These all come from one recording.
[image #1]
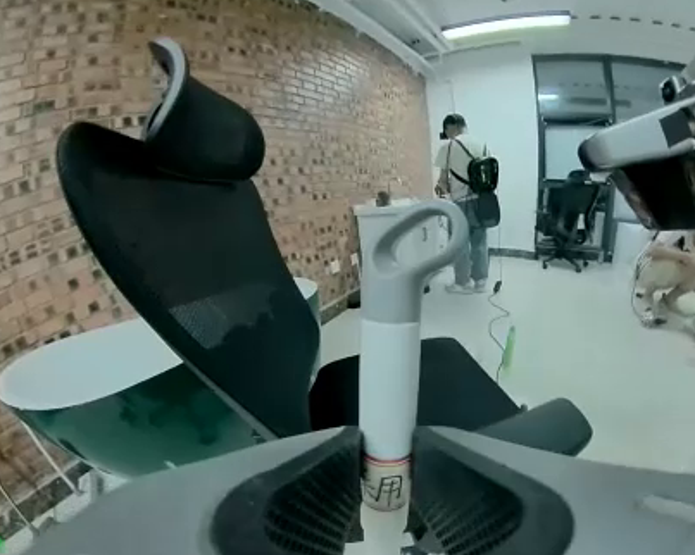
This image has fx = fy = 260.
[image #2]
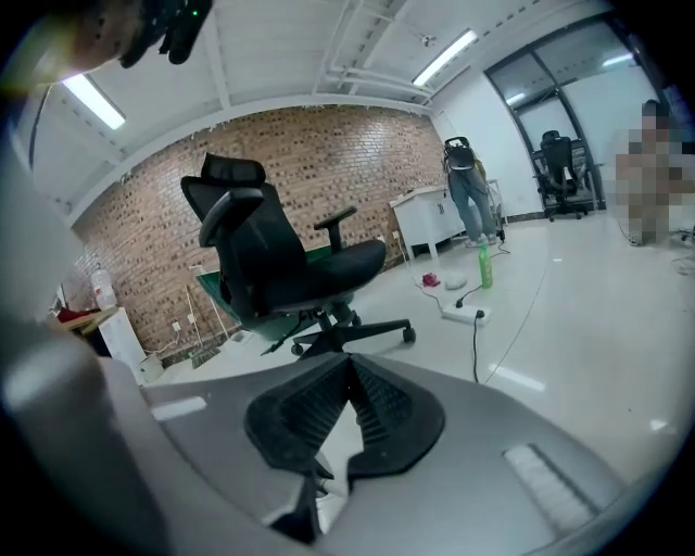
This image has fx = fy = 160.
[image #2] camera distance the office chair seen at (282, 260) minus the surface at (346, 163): -104 centimeters.
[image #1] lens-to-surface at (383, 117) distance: 232 centimeters.
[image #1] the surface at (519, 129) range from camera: 253 centimeters.
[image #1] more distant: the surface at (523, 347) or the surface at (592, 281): The surface at (592, 281).
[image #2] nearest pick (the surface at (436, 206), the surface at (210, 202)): The surface at (210, 202).
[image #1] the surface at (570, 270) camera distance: 232 centimeters.
